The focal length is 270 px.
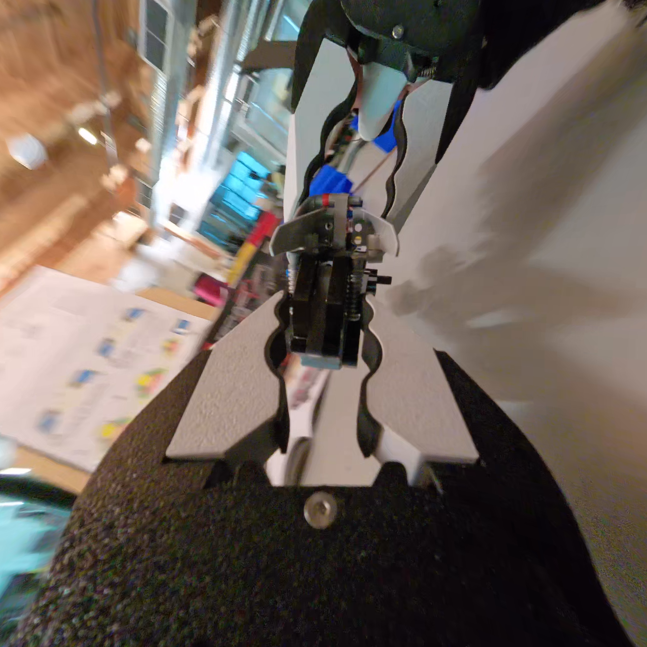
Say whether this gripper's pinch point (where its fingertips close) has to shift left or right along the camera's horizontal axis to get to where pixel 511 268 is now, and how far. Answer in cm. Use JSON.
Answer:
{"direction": "right", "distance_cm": 13.4}

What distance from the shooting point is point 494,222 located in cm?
23.1

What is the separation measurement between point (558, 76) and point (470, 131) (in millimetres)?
97

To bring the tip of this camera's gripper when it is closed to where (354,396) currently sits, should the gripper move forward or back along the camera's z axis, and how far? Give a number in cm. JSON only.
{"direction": "forward", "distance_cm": 11.4}

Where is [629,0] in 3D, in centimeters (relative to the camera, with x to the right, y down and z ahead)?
(26.0, -27.4, 23.0)

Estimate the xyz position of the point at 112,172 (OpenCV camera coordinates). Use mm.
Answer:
(-3309, -2363, 4254)

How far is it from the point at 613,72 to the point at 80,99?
4.726m

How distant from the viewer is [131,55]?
350.7 cm

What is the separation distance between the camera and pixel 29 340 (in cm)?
48.6

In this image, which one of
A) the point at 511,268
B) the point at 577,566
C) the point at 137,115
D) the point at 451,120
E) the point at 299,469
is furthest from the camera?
the point at 137,115

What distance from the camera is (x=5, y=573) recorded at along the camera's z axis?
2.717 meters

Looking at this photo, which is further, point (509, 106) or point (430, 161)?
point (509, 106)

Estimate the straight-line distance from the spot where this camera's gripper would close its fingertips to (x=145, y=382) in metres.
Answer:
0.455

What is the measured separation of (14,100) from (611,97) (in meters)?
4.605

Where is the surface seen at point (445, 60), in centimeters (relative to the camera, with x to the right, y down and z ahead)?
(6.7, -14.5, 14.9)

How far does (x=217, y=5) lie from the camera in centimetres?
424.7

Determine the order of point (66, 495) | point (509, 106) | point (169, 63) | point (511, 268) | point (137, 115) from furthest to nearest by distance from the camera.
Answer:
point (137, 115)
point (169, 63)
point (66, 495)
point (509, 106)
point (511, 268)

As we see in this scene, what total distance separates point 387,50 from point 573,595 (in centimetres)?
22.7

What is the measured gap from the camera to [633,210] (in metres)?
0.148

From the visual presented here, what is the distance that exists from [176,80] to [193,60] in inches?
56.19

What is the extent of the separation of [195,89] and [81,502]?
266.03 inches

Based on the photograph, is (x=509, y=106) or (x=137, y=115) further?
(x=137, y=115)

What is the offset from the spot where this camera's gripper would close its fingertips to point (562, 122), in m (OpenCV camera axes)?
(0.198, -0.152, 0.072)

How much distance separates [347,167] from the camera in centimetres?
104.6

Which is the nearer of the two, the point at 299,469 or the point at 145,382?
the point at 299,469

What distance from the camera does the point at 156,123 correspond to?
3.871 meters

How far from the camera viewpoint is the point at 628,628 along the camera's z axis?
88 mm
